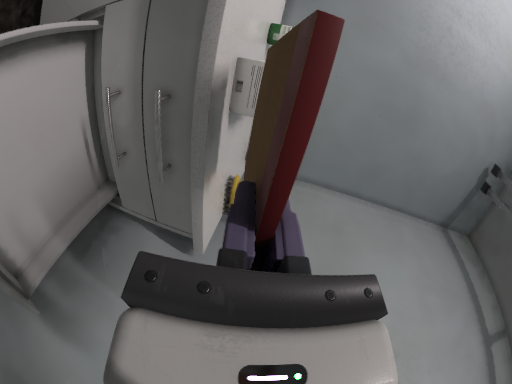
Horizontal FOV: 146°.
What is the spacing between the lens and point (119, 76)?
1.052 feet

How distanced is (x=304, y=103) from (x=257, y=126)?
0.148m

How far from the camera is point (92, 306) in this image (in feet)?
1.170

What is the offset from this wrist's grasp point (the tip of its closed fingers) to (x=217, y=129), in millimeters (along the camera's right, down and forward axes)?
(-76, -131, 242)

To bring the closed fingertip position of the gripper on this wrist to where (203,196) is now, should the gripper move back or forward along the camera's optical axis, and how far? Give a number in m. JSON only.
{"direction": "forward", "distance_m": 0.280}

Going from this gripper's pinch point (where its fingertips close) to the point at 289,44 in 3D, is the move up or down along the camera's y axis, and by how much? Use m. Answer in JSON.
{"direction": "up", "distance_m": 0.075}

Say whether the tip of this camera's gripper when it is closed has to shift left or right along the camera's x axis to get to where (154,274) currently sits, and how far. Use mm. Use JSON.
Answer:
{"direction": "left", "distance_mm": 33}

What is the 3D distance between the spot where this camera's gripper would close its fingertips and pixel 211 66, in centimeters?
24.5

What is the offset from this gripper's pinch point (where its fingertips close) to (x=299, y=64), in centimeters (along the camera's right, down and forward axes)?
(1.2, -4.7, -8.0)

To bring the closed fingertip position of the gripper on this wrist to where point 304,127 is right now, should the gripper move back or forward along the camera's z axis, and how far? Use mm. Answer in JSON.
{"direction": "back", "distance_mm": 73}

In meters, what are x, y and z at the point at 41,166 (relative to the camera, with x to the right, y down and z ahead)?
(-0.545, -0.065, 0.299)

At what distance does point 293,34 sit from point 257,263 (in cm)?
11.3

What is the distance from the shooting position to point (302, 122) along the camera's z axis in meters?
0.057

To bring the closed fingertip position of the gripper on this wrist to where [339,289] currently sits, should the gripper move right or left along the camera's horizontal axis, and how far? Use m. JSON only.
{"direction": "right", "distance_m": 0.030}

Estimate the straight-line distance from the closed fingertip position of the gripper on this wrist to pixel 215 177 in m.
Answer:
0.348

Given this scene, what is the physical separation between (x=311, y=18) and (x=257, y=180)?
0.088 meters

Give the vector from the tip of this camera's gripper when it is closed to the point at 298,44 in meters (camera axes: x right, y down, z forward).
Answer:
(0.013, -0.059, -0.076)

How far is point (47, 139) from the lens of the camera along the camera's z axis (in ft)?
0.981

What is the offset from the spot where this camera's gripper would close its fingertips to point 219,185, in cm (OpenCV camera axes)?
(-9.7, -2.7, 39.3)

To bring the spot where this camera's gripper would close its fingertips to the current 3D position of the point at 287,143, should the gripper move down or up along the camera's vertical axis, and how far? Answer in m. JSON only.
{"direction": "up", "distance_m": 0.025}
